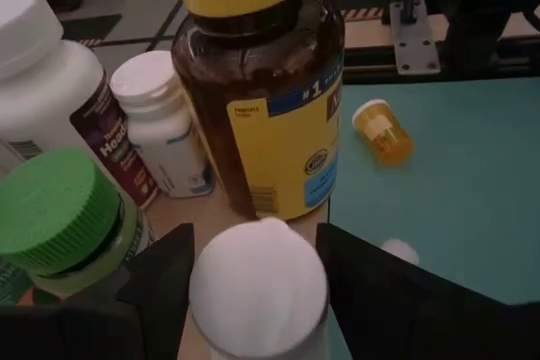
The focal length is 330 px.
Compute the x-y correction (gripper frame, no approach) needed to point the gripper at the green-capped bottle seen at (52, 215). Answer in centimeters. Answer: Left by 6.7 centimeters, then up by 0.9 centimeters.
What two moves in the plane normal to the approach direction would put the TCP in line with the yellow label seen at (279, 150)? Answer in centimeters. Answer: Right by 1.2 centimeters, then up by 2.1 centimeters.
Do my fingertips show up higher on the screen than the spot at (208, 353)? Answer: Yes.
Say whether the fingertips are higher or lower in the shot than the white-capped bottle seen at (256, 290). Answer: Higher.
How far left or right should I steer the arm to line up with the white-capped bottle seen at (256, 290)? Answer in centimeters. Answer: Left by 0.3 centimeters.
